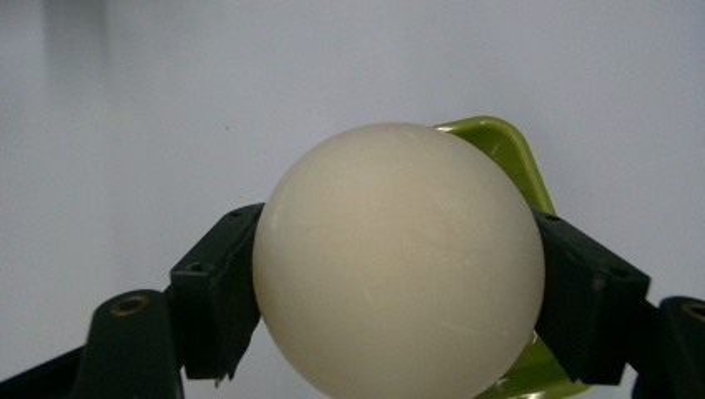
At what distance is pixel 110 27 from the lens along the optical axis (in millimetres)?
249

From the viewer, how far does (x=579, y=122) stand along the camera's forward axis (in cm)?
21.9

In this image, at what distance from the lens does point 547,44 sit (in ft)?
0.777

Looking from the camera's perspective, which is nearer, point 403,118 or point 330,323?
point 330,323

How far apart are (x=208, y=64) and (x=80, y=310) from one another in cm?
16.4

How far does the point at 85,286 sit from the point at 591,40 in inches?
13.46

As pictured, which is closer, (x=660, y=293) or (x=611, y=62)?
(x=660, y=293)

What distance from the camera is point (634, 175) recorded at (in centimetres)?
20.8

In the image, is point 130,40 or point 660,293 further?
point 130,40

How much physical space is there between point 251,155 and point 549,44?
0.206m

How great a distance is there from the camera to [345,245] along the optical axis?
71 millimetres

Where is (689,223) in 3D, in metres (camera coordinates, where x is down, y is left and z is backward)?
(0.014, -0.187, -0.199)

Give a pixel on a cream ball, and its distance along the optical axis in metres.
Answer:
(396,260), 0.069 metres

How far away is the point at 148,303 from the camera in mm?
65

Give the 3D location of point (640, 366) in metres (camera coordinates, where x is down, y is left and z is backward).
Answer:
(0.030, -0.052, -0.064)

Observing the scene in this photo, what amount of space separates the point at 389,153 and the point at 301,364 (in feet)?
0.156

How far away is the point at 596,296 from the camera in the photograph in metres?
0.066

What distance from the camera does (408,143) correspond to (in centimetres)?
7.6
